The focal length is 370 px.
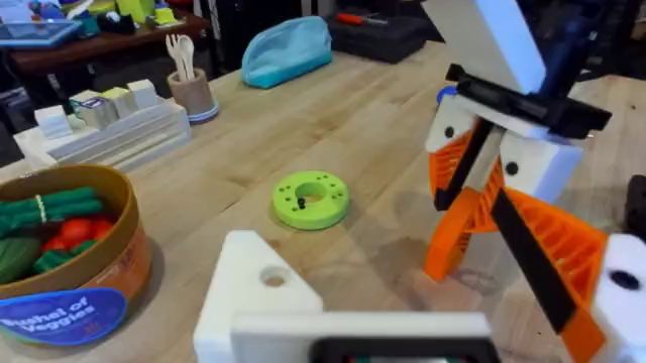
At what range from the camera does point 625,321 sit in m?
0.095

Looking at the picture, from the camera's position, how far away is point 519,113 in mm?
256

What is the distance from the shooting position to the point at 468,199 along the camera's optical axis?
315 millimetres

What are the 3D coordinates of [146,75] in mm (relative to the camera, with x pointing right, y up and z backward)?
(-1341, 852, -2843)

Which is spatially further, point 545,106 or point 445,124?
point 445,124

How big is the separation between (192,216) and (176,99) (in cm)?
24.4

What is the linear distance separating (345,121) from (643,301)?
1.699ft

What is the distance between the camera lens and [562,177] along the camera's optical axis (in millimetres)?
253

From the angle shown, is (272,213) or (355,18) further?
(355,18)

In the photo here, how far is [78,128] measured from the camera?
478 millimetres

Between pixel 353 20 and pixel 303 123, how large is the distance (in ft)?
1.198

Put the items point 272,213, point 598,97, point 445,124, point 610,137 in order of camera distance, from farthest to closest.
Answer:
point 598,97, point 610,137, point 272,213, point 445,124

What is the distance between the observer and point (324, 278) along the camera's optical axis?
1.156ft

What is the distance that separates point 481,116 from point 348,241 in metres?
0.185

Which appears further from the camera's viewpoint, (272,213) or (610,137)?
(610,137)

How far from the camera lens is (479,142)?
0.304 meters

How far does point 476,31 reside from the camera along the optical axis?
0.211 m

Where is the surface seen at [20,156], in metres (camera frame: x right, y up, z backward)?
(-1.724, 0.164, -2.113)

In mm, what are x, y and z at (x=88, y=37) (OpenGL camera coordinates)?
(-846, 538, -1339)

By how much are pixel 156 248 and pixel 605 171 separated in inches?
22.11

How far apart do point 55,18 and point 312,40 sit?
48.72 inches

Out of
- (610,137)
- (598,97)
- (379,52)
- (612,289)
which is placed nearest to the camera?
(612,289)

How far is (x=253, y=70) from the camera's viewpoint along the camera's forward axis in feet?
2.246
